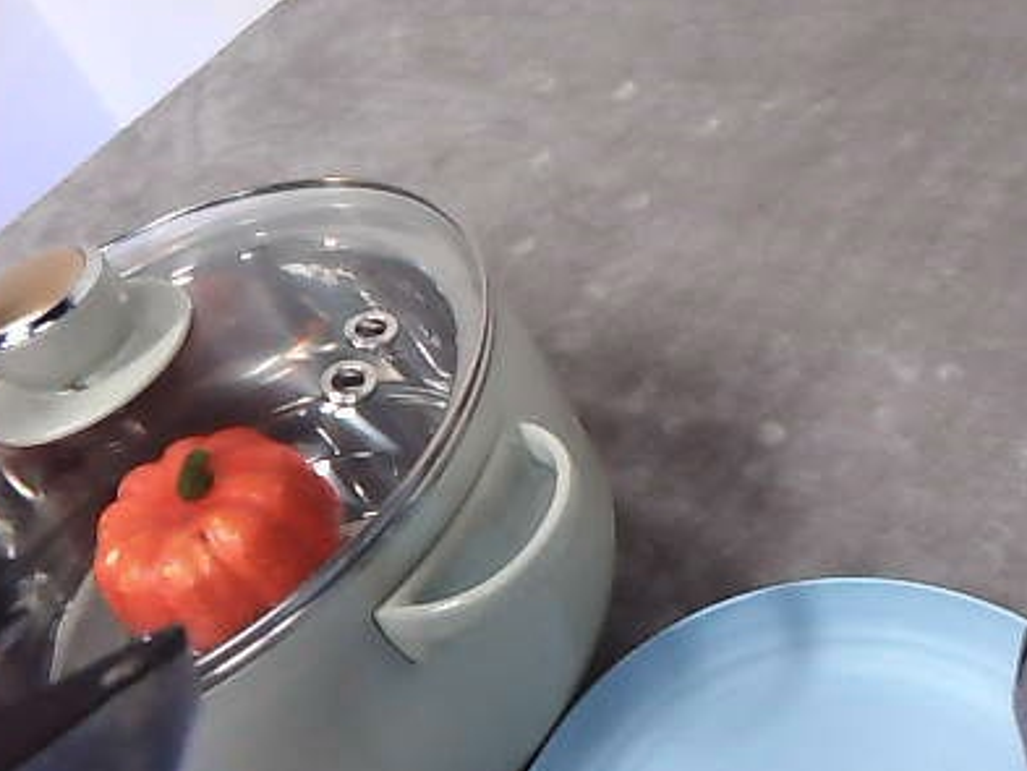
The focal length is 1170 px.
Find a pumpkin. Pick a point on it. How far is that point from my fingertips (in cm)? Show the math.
Where the fingertips would meet: pixel (610, 657), depth ≈ 13.4 cm
Pumpkin: pixel (220, 537), depth ≈ 38.7 cm
Forward = object depth − fingertip depth = 38.7 − 13.4 = 25.3 cm
Right of the fingertips ≈ -12.8 cm
Down from the fingertips ≈ 0.9 cm
Distance = √(forward² + right² + down²) = √(25.3² + (-12.8)² + 0.9²) = 28.4 cm
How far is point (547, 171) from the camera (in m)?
0.67
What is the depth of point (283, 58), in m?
0.91
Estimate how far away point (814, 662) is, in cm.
38.7
